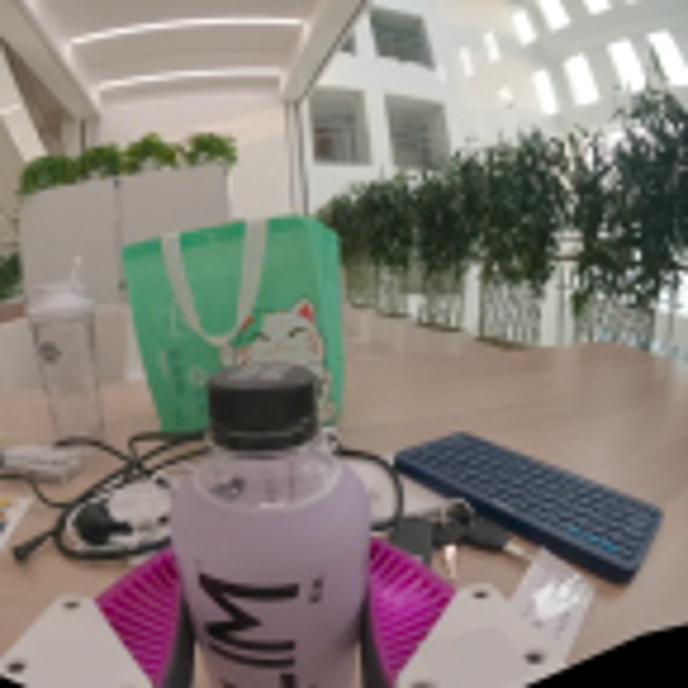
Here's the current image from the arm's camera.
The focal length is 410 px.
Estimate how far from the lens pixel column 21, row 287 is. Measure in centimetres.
241.0
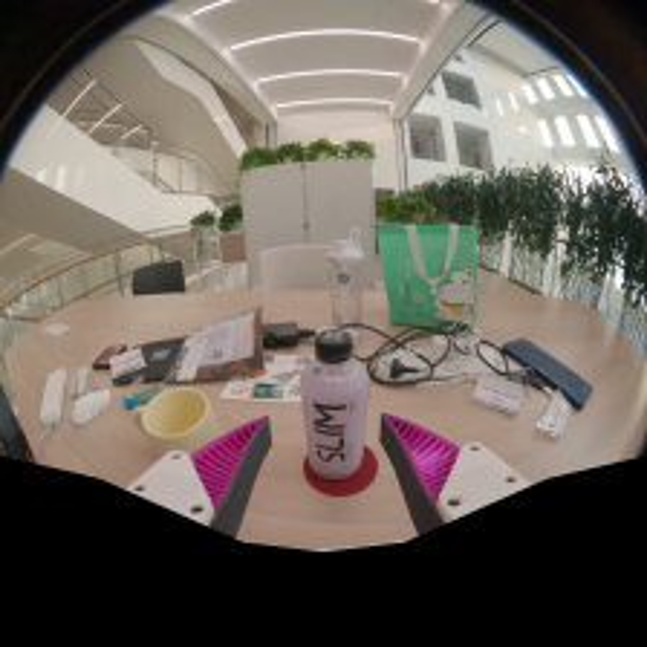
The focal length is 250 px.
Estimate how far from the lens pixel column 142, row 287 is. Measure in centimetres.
136.3
